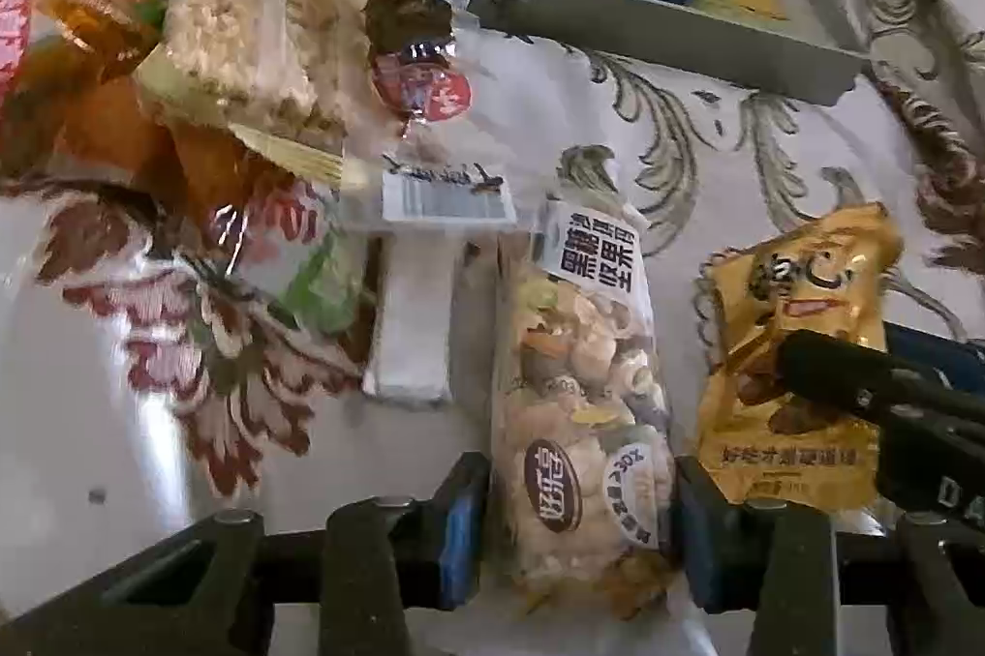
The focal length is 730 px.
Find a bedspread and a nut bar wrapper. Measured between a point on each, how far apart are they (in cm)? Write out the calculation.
Bedspread: at (27, 394), depth ~ 12.3 cm
Nut bar wrapper: at (581, 451), depth ~ 13.9 cm
Gap in the image plane ~ 12.1 cm
Depth gap = 13.9 - 12.3 = 1.6 cm
Distance = sqrt(gap in the image plane**2 + depth gap**2) = sqrt(12.1**2 + 1.6**2) = 12.2 cm
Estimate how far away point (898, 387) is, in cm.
15.5
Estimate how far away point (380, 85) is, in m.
0.194
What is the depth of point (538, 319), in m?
0.160
